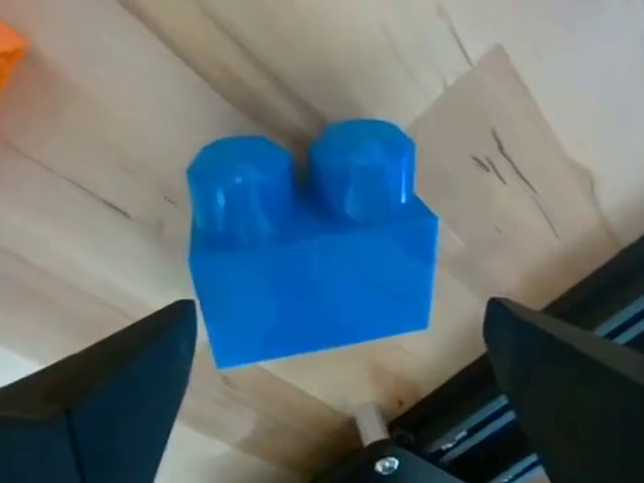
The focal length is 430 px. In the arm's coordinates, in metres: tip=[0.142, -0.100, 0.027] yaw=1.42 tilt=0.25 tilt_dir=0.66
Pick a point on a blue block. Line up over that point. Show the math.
Blue block: at (310, 255)
Going straight down, the gripper lands at: (338, 303)
Offset right in the image ≈ -0.007 m
Offset up in the image ≈ 0.015 m
Image right, in the arm's axes = (cos(yaw), sin(yaw)) = (cos(1.42), sin(1.42)) = (0.150, 0.989)
Image up, in the arm's axes = (-sin(yaw), cos(yaw)) = (-0.989, 0.150)
Move = offset right * image right + offset up * image up = -0.007 * (0.150, 0.989) + 0.015 * (-0.989, 0.150) = (-0.016, -0.005) m
New position = tip + move = (0.142, -0.100) + (-0.016, -0.005) = (0.126, -0.105) m
Distance to move = sqrt((-0.016)^2 + (-0.005)^2) = 0.017 m
Lined up before moving (within 0.02 m)? 0.017 < 0.02, so yes
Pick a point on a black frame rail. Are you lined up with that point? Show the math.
Black frame rail: at (619, 309)
Going straight down, the gripper lands at: (338, 303)
Offset right in the image ≈ 0.124 m
Offset up in the image ≈ -0.039 m
Image right, in the arm's axes = (cos(yaw), sin(yaw)) = (cos(1.42), sin(1.42)) = (0.150, 0.989)
Image up, in the arm's axes = (-sin(yaw), cos(yaw)) = (-0.989, 0.150)
Move = offset right * image right + offset up * image up = 0.124 * (0.150, 0.989) + (-0.039) * (-0.989, 0.150) = (0.057, 0.117) m
New position = tip + move = (0.142, -0.100) + (0.057, 0.117) = (0.199, 0.017) m
Distance to move = sqrt(0.057^2 + 0.117^2) = 0.130 m
Lined up (within 0.02 m)? 0.130 >= 0.02, so no
